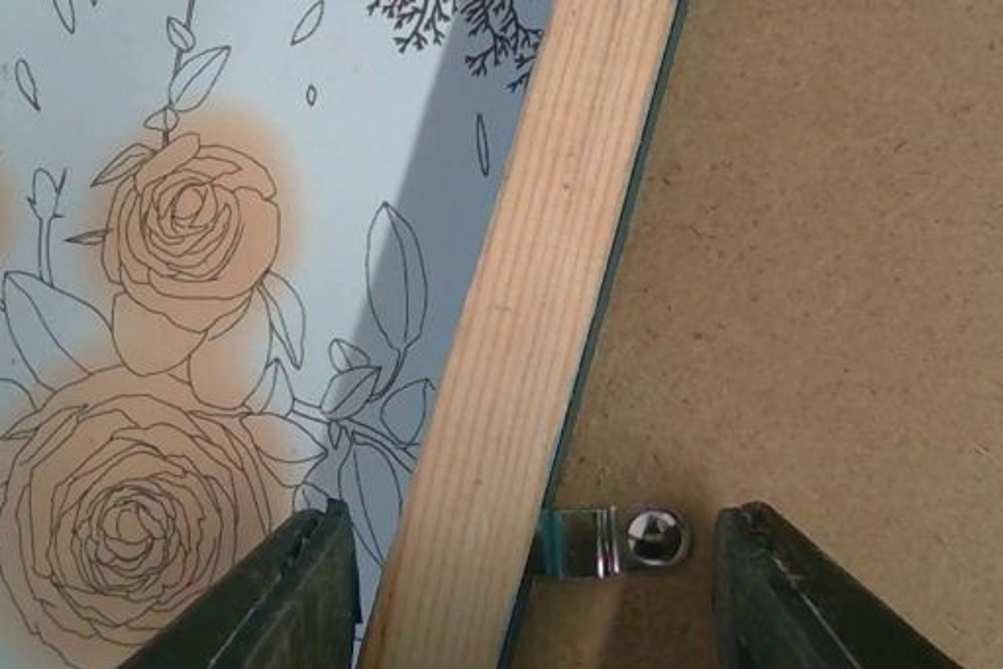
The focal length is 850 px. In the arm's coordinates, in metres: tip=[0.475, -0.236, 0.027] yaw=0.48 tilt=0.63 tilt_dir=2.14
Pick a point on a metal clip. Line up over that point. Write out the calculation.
Metal clip: pixel (591, 544)
Going straight down, the gripper lands at: (534, 555)
Offset right in the picture ≈ 0.006 m
Offset up in the picture ≈ 0.001 m
Picture right, in the arm's axes = (cos(yaw), sin(yaw)) = (cos(0.48), sin(0.48)) = (0.887, 0.462)
Picture up, in the arm's axes = (-sin(yaw), cos(yaw)) = (-0.462, 0.887)
Move = offset right × picture right + offset up × picture up = 0.006 × (0.887, 0.462) + 0.001 × (-0.462, 0.887) = (0.005, 0.004) m
New position = tip + move = (0.475, -0.236) + (0.005, 0.004) = (0.480, -0.232) m
Distance to move = √(0.005² + 0.004²) = 0.006 m
Lined up already (within 0.02 m)? 0.006 < 0.02, so yes
